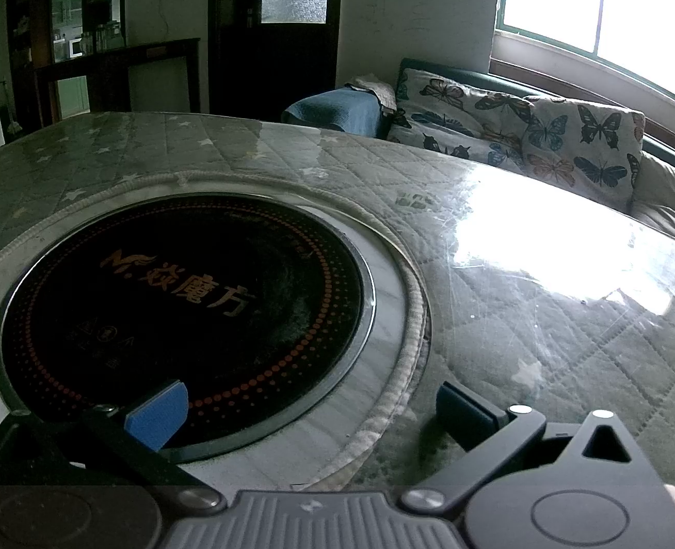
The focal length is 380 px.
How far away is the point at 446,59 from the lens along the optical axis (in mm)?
1628

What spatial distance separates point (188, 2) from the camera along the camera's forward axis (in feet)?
6.27

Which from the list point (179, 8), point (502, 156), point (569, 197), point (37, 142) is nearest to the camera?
point (569, 197)

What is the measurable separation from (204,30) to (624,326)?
262.4 centimetres

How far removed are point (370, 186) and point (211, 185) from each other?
0.14 metres

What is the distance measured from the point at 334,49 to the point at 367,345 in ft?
6.76

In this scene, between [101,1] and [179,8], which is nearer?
[179,8]

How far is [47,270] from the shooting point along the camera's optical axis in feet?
0.68

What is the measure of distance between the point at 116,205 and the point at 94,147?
0.693 ft

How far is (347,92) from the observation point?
1.39m

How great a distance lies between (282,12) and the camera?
7.009 feet

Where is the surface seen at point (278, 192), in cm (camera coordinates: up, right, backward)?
(7.0, -4.9, -31.7)

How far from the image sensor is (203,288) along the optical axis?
20.9 centimetres

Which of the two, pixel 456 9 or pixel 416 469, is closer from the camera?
pixel 416 469

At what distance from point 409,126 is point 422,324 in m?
1.46

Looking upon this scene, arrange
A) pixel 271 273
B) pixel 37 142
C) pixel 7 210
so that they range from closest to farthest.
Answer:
pixel 271 273
pixel 7 210
pixel 37 142

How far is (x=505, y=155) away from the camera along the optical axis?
1.43 meters

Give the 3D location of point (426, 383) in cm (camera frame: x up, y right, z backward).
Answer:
(-4.9, 4.0, -16.5)

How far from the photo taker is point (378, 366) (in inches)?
6.85

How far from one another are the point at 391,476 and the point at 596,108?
1.79 metres

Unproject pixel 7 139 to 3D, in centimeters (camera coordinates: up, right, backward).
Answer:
(156.6, -358.3, -282.5)

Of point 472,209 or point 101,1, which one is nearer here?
point 472,209

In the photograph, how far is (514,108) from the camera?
141.2 cm
